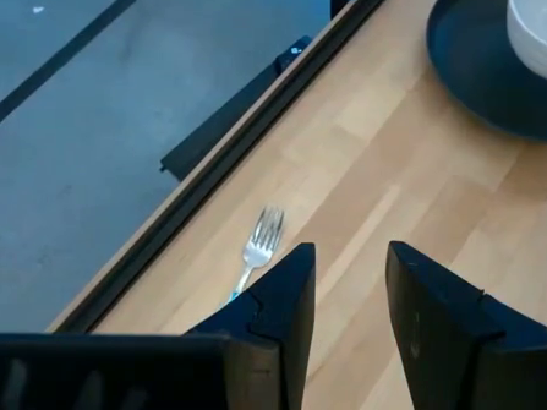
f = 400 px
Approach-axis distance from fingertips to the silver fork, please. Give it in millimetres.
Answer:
265
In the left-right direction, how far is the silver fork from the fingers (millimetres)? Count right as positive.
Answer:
-60
